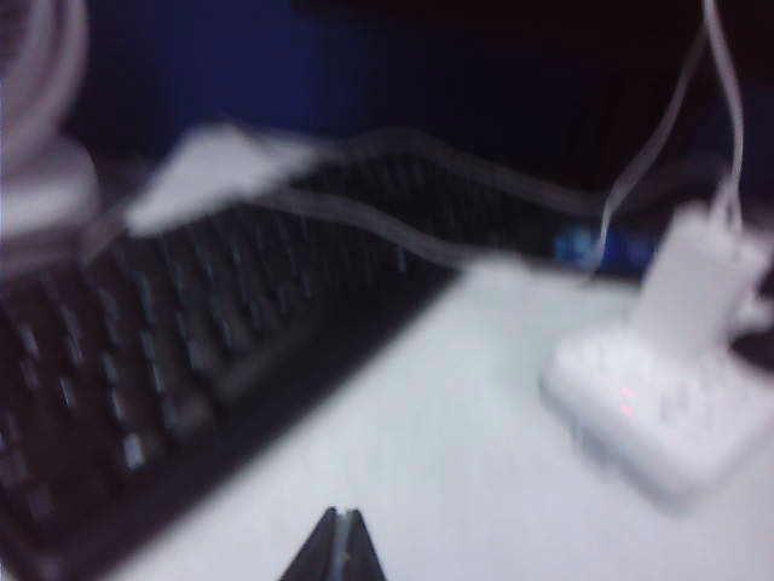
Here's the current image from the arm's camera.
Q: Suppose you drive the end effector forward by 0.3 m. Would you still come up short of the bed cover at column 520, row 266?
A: I'd need a view that shows the bed cover, and this one doesn't.
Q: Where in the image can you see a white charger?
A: column 699, row 291
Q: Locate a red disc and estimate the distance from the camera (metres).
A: I don't see the red disc anywhere in the frame.
